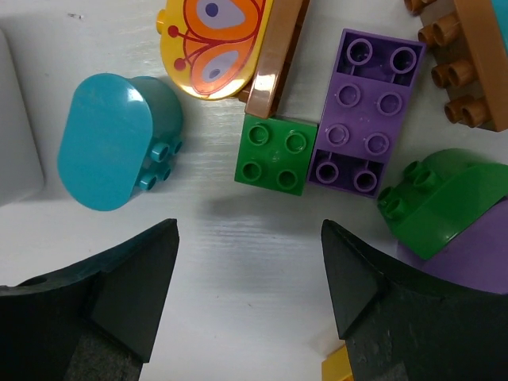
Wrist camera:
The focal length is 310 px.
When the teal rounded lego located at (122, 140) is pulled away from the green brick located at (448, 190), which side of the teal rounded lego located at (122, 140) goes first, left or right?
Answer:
left
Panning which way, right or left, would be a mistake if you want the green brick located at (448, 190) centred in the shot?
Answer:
left
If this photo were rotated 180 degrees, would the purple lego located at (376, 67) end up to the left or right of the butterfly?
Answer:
left
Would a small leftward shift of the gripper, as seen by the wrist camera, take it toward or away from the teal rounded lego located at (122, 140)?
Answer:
toward
